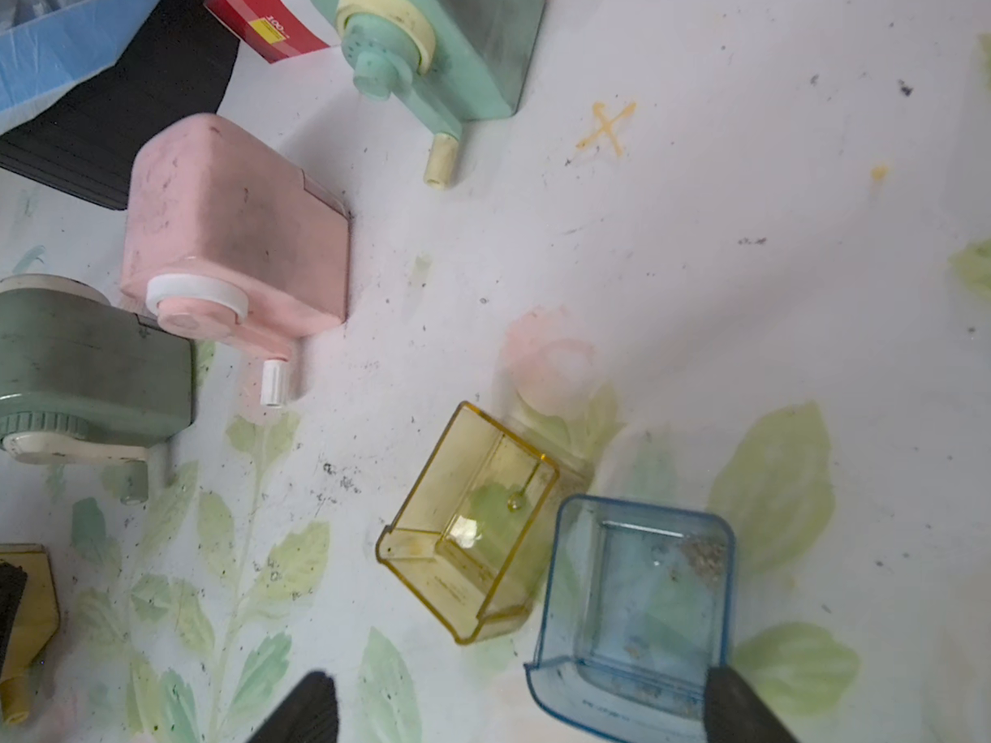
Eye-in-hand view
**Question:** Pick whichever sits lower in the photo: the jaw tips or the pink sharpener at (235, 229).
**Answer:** the jaw tips

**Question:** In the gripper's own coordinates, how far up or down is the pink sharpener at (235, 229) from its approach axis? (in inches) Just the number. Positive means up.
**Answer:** 1.7

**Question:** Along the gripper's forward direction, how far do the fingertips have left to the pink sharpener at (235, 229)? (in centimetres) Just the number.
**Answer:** 14.7

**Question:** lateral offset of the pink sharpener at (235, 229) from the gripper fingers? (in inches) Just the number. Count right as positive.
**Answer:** -4.3

